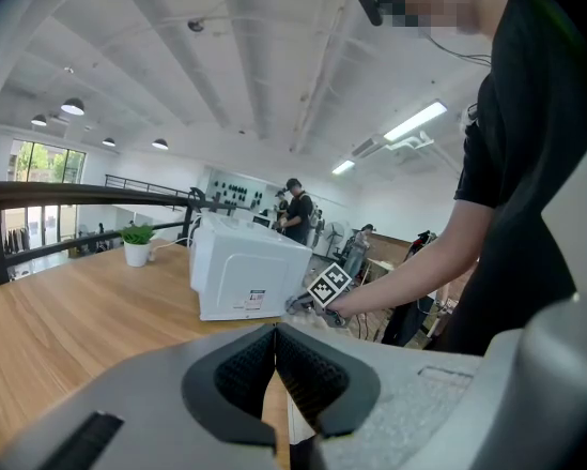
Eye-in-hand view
farther item, the spot at pixel (375, 193) vs the spot at pixel (387, 165) ... spot at pixel (375, 193)
est. distance the spot at pixel (387, 165) to the spot at pixel (343, 181) (meters) ... 1.69
depth at the spot at pixel (414, 184) (meters) ... 3.32
range the spot at pixel (149, 266) to the spot at pixel (414, 184) (meters) ... 4.61
depth at the spot at pixel (375, 124) (meters) ... 2.78
real distance the spot at pixel (375, 193) to the spot at pixel (375, 124) (meters) ... 2.24
